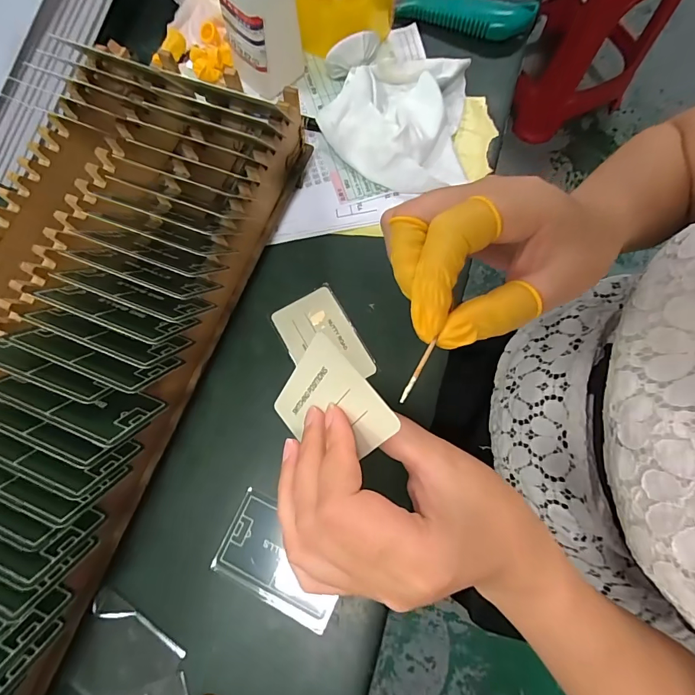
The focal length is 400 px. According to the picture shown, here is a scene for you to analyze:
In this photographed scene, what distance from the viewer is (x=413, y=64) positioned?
36.6cm

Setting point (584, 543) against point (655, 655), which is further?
point (584, 543)

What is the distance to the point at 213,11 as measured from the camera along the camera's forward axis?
365 millimetres

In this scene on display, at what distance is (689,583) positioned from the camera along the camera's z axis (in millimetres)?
207

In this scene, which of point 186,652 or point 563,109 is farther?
point 563,109

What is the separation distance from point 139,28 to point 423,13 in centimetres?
30.0

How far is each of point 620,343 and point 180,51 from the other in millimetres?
470

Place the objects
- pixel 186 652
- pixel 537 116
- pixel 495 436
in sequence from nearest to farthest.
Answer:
pixel 186 652, pixel 495 436, pixel 537 116

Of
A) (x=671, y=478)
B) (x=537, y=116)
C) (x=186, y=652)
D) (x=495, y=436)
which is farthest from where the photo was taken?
(x=537, y=116)

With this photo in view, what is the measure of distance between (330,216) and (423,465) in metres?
0.241

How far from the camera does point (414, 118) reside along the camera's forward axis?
34.2 centimetres

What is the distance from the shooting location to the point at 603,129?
1227 millimetres

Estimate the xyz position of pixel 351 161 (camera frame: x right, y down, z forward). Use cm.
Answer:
(0.2, -16.8, 35.5)

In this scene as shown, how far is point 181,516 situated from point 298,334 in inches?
6.33

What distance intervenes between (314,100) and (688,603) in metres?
0.451

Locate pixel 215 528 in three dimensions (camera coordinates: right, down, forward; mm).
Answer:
(-98, 130, 288)

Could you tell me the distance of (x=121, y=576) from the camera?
27.5cm

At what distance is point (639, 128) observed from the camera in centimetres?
128.7

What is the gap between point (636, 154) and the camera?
1.005 ft

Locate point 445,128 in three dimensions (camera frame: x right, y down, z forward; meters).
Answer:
(0.086, -0.197, 0.358)

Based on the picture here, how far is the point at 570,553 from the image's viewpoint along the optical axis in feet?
1.184

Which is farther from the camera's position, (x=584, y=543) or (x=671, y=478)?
(x=584, y=543)

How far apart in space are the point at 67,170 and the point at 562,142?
1328mm
